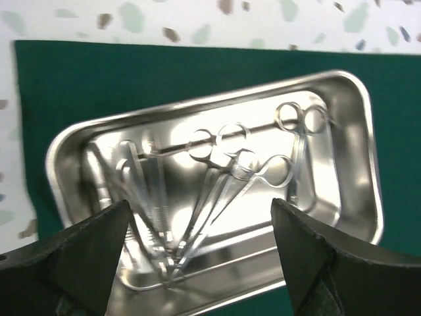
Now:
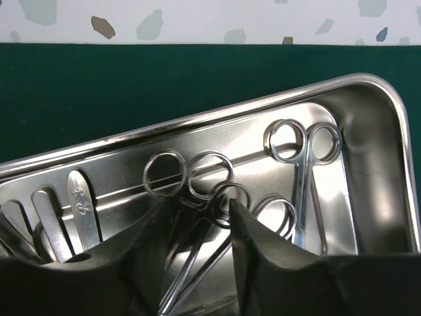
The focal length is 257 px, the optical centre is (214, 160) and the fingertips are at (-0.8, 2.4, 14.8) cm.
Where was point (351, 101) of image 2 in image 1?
[334, 90]
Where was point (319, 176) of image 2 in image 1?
[312, 143]
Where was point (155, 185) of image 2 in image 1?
[195, 144]
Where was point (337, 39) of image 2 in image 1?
[328, 47]
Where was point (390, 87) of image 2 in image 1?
[357, 80]
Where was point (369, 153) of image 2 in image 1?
[347, 128]
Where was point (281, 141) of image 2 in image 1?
[286, 117]
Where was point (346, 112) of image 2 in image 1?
[332, 99]
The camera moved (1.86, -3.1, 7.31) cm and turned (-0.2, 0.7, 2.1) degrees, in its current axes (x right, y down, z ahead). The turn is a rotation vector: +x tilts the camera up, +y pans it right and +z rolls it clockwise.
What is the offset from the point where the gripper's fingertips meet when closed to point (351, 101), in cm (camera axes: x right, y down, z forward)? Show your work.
Match in image 1: (334, 90)
Lens distortion: small
Corrected for the turn = (334, 90) rotated by (0.2, -0.7, -2.1) degrees = (328, 85)
Parallax in x = 328 - 351 = -23 px
Pixels from centre = 328 - 214 = 114 px
Depth = (focal length * move right - pixels from centre * move ahead) / parallax = (257 * 1.86 - 114 * 7.31) / (-23) = (478.02 - 833.34) / (-23) = -355.32 / (-23) = 15.4 cm
Right of the camera = (x - centre x) * depth / focal length = (351 - 214) * 15.4 / 257 = 8.2 cm
Down from the camera = (y - centre y) * depth / focal length = (101 - 160) * 15.4 / 257 = -3.5 cm
From the fingertips = (right, down, depth) - fingertips = (8.2, -3.5, 15.4) - (-0.8, 2.4, 14.8) = (9.0, -5.9, 0.6) cm
Between the fingers? no
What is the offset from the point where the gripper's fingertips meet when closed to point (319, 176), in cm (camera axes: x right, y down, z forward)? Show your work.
Match in image 1: (312, 143)
Lens distortion: small
Corrected for the turn = (312, 143) rotated by (0.2, -0.7, -2.1) degrees = (308, 139)
Parallax in y = 139 - 176 = -37 px
Pixels from centre = 139 - 160 = -21 px
Depth = (focal length * move down - pixels from centre * move ahead) / parallax = (257 * (-3.1) - (-21) * 7.31) / (-37) = (-796.7 - (-153.51)) / (-37) = -643.19 / (-37) = 17.4 cm
Right of the camera = (x - centre x) * depth / focal length = (319 - 214) * 17.4 / 257 = 7.1 cm
Down from the camera = (y - centre y) * depth / focal length = (176 - 160) * 17.4 / 257 = 1.1 cm
From the fingertips = (right, down, depth) - fingertips = (7.1, 1.1, 17.4) - (-0.8, 2.4, 14.8) = (7.9, -1.3, 2.6) cm
Between the fingers? no
